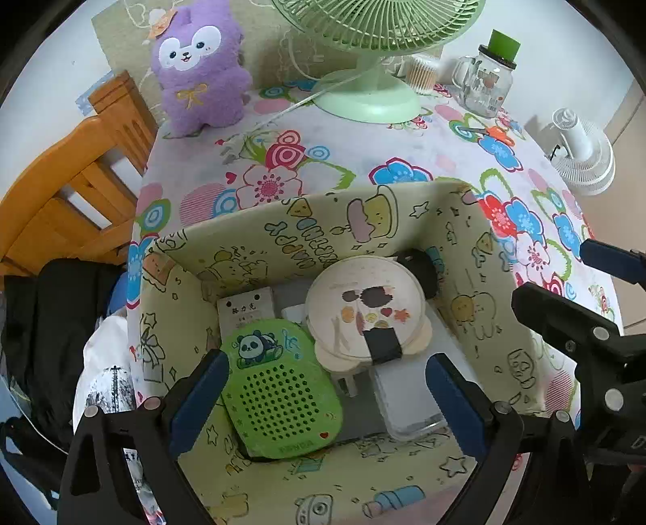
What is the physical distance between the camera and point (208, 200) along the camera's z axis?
0.238 metres

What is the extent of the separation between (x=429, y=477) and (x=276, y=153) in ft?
1.041

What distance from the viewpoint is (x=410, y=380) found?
122 millimetres

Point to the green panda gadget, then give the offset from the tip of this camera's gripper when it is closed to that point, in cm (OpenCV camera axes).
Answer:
[283,396], offset (-2.5, 3.5, 0.7)

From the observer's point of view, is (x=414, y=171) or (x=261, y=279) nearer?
(x=261, y=279)

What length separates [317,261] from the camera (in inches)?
6.58

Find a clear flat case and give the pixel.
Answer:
(408, 398)

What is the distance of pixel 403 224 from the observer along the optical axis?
14.8cm

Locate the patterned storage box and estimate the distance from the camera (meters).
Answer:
(363,218), 0.136 meters

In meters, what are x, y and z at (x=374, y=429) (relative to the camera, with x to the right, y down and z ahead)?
(0.036, 0.109, 0.159)

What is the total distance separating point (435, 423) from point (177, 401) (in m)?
0.121

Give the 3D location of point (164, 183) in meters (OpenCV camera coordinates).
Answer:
(-0.206, -0.127, 0.251)

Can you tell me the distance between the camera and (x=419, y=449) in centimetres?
10.4

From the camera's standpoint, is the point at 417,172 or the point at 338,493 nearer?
the point at 338,493

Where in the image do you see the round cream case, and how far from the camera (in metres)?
(365, 313), 0.143 metres

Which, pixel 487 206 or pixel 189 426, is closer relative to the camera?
pixel 189 426

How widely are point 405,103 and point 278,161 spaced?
0.214 metres

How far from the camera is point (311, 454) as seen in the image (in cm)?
13.6

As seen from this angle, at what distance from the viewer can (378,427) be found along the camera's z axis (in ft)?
0.521

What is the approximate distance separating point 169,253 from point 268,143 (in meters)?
0.216

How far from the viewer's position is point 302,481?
100 millimetres
